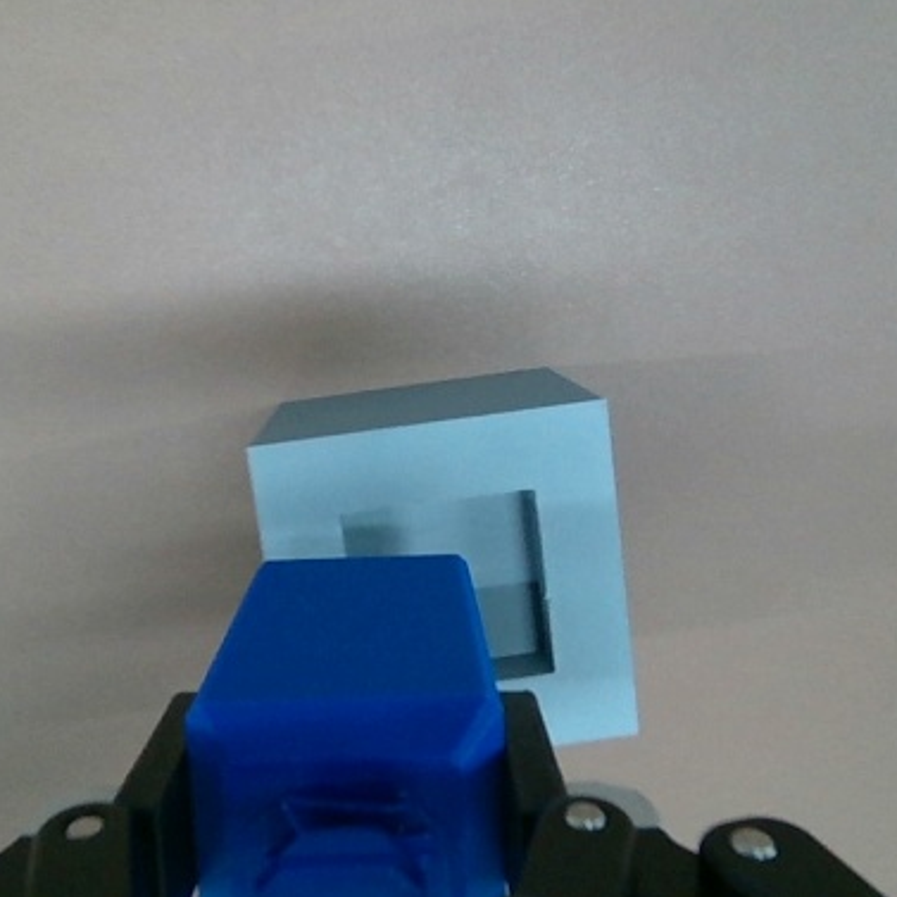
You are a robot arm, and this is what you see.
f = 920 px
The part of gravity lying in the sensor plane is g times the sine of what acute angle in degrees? 11
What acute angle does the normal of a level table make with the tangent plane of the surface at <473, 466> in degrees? 87
